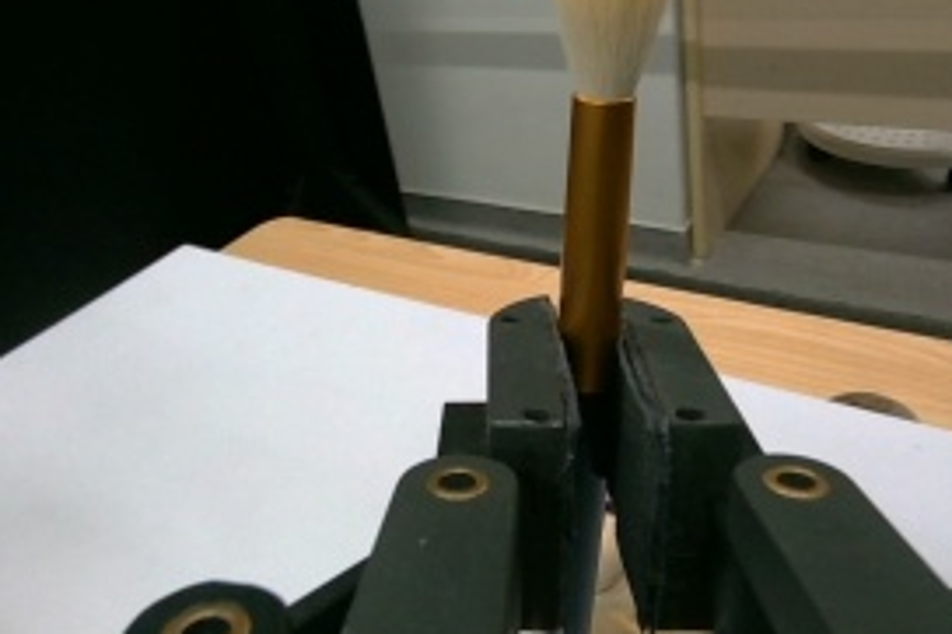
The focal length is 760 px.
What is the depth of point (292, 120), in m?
1.560
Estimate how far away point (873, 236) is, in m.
1.626
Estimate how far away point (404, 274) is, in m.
0.588
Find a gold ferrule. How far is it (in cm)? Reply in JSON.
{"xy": [600, 166], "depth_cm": 8.9}
